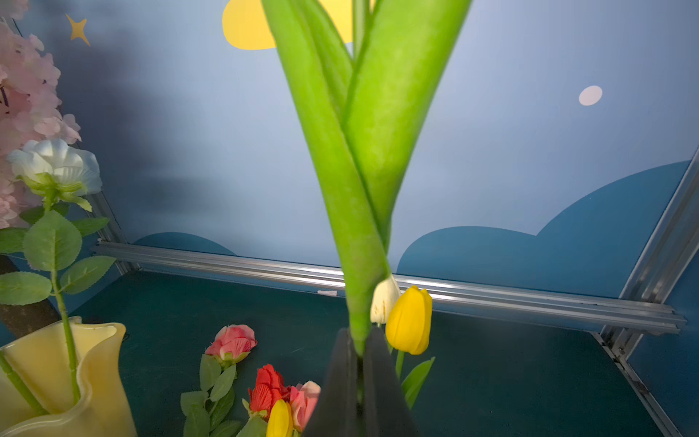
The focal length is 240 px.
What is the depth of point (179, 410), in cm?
40.9
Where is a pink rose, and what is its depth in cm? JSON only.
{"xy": [234, 343], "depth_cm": 45.0}
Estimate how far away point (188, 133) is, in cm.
50.1
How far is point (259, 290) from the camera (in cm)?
62.8
